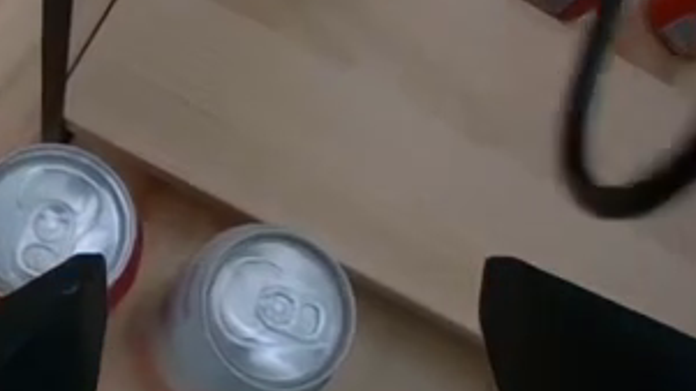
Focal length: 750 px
**The silver can at x=262, y=311 is how far from the camera in millimetres?**
253

**Checking: how far is pixel x=241, y=301 from my camera right now in millimetres?**
251

**Of the two, pixel x=553, y=332 and the red can at x=45, y=225, which one is farther back?**
red can at x=45, y=225

**Compute the depth of pixel x=537, y=116 in camera coordinates. (Unit: millimetres)**
431

**Can you tell how far pixel x=220, y=301 is from the camera in millimetres?**
249

**i need the depth for pixel x=151, y=334
(Unit: millimetres)**
350

**From where this photo was taken, how far away is pixel x=442, y=91 in millimetres?**
409

